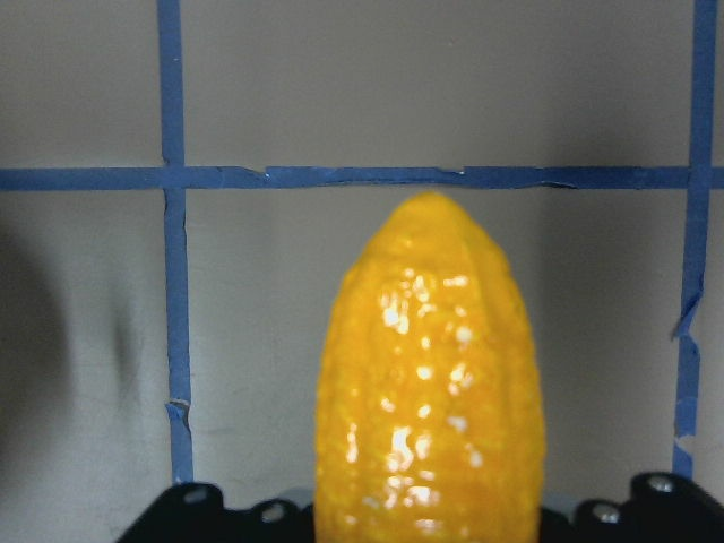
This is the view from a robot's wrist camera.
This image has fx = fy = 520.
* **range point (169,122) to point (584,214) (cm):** 19
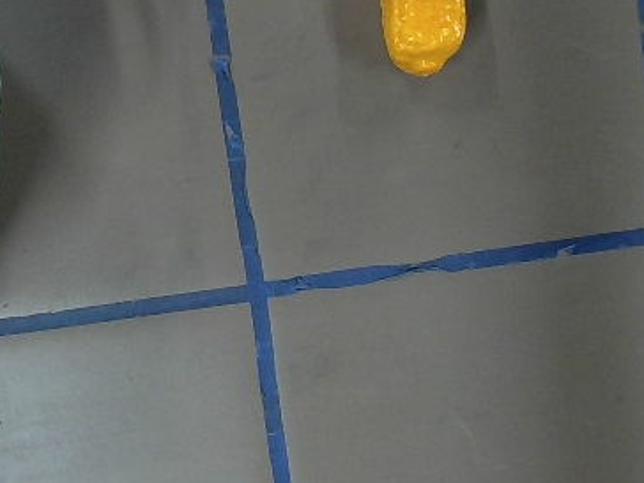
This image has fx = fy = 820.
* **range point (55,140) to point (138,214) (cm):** 6
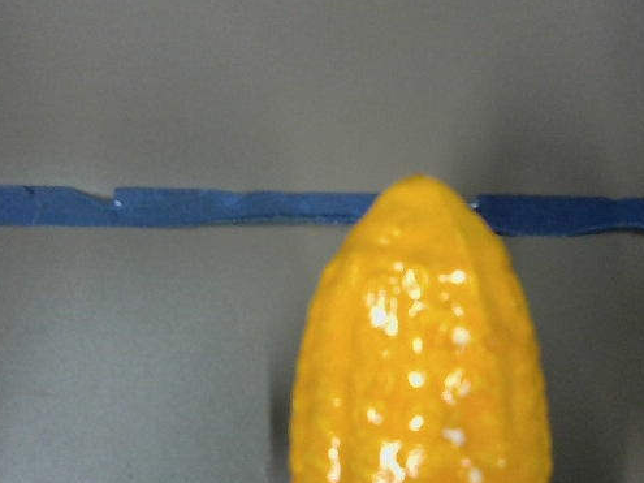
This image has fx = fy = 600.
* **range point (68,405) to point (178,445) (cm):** 3
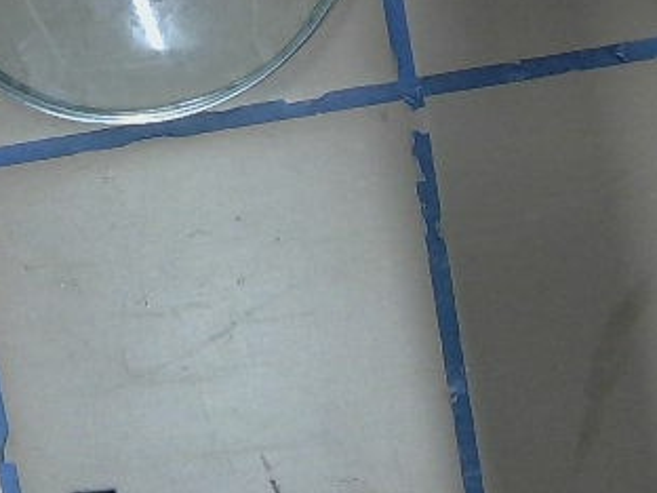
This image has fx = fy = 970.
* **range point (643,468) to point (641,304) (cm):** 9
